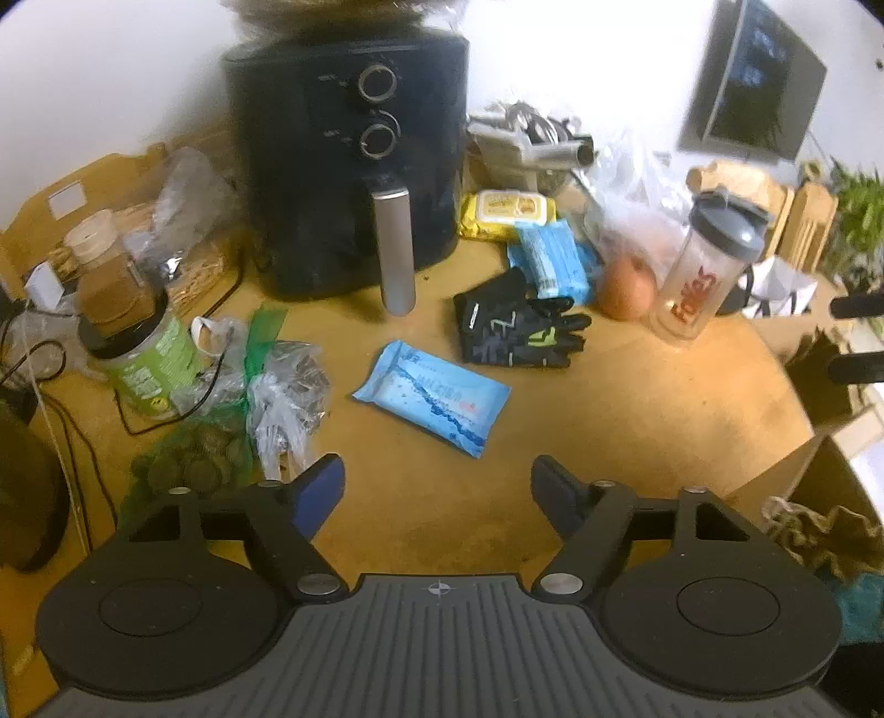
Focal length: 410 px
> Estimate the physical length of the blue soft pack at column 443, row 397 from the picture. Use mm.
119 millimetres
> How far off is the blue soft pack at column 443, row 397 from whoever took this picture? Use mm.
352 millimetres
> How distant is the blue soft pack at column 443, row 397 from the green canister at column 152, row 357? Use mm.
253 millimetres
